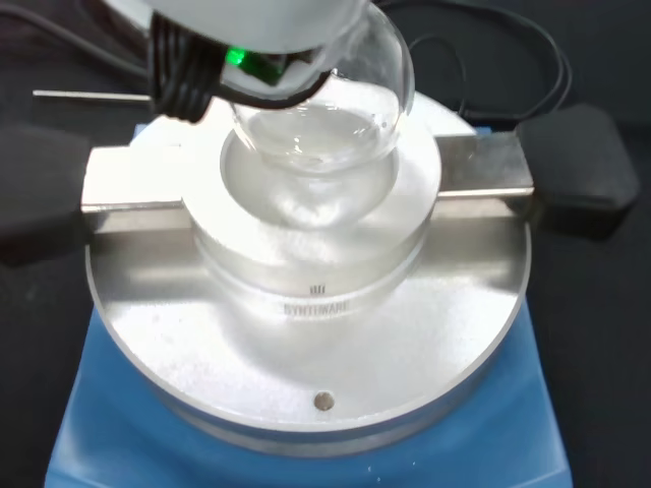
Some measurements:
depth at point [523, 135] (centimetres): 20.1
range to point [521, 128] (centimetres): 20.3
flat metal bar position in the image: [477, 172]
